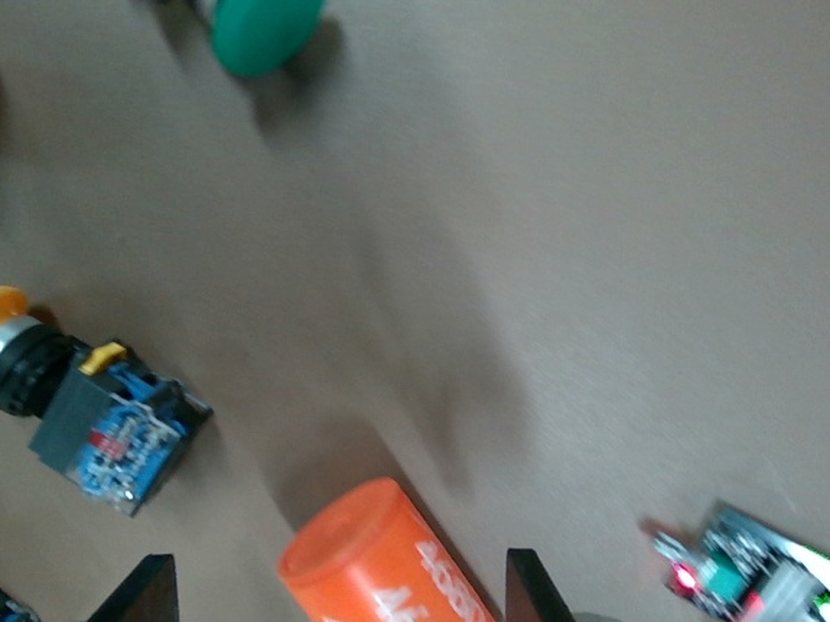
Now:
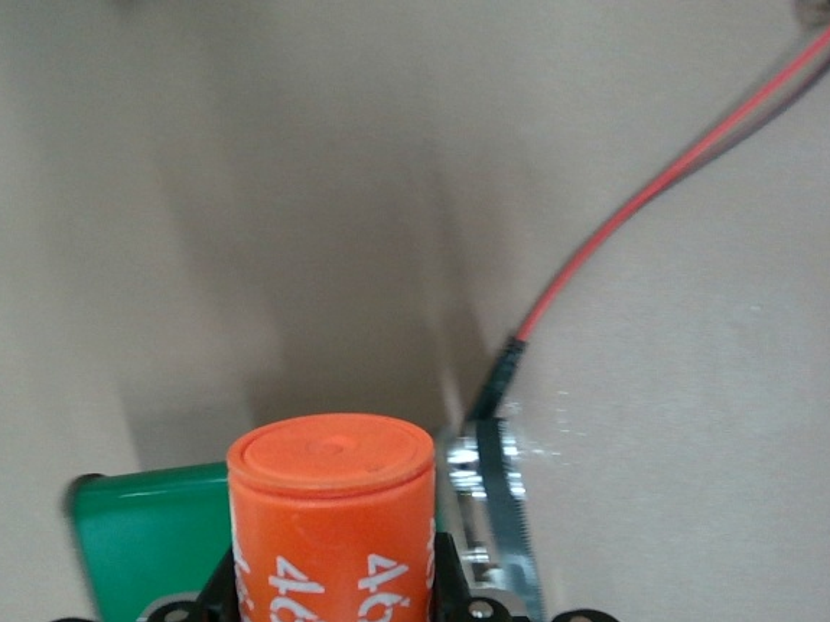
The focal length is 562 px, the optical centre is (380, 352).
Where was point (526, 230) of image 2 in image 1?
out of view
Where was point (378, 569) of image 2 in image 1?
moved
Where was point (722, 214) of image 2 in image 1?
out of view
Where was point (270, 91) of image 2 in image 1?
out of view
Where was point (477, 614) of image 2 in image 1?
on the gripper
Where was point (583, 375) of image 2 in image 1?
out of view
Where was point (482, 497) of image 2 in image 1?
out of view
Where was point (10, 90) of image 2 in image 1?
out of view
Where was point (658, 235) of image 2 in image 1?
out of view
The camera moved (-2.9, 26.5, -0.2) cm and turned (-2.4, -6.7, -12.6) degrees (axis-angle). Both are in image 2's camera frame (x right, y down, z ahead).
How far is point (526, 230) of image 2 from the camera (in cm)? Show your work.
Same point in image 1: out of view, so can't triangulate
Depth ≈ 22.8 cm
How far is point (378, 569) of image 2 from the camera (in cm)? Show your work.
Same point in image 1: it moved, so can't triangulate
Depth ≈ 11.4 cm
